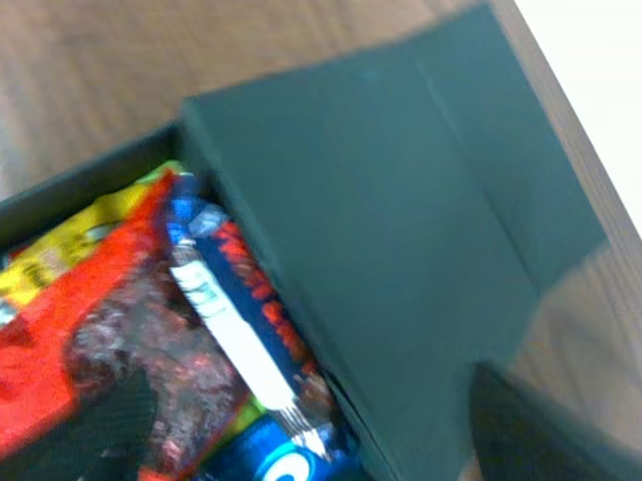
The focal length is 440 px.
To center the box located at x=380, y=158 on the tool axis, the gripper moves 3.8 centimeters right and 1.7 centimeters up.
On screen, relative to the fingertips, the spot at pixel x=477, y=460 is lower.
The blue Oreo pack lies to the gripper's left.
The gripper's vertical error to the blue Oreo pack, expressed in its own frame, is 8.4 centimeters down.
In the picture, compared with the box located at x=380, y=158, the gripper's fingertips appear lower.
